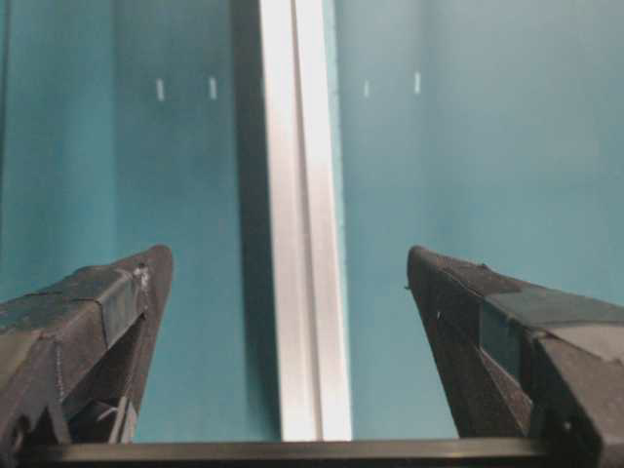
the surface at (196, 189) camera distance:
35.9 cm.
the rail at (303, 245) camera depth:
34.5 cm.
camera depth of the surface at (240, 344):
34.0 cm.
